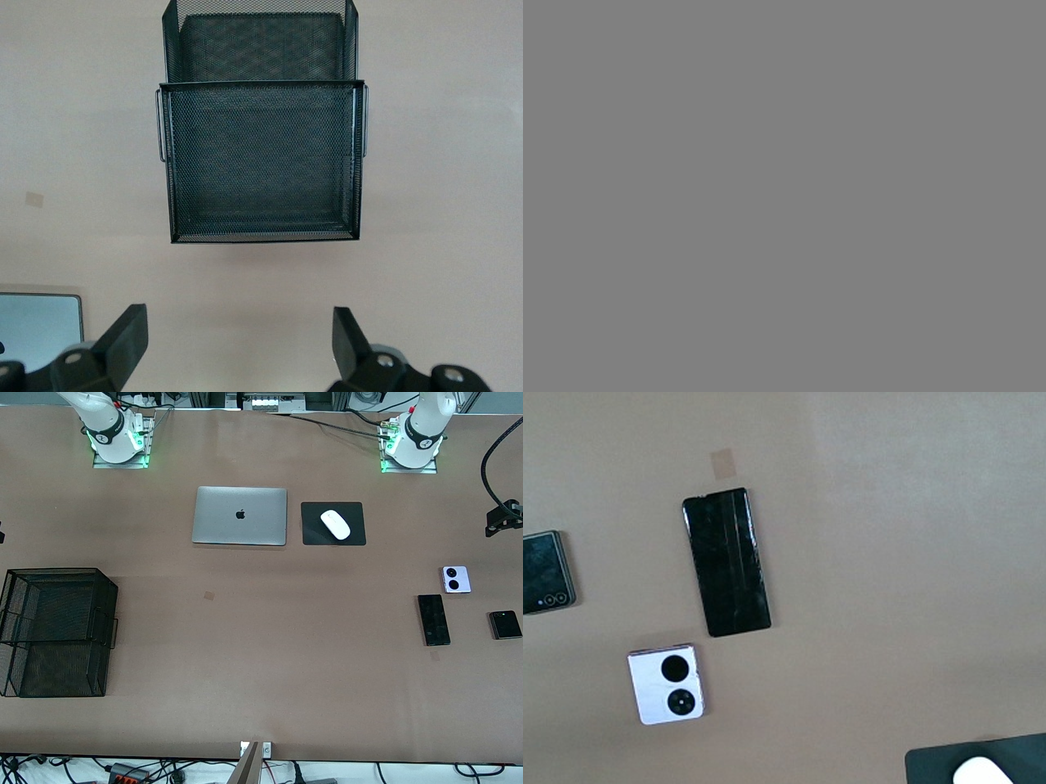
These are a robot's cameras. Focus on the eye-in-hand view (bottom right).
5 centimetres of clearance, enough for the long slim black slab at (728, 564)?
No
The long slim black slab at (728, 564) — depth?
Roughly 54.6 centimetres
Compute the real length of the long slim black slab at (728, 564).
Roughly 15.6 centimetres
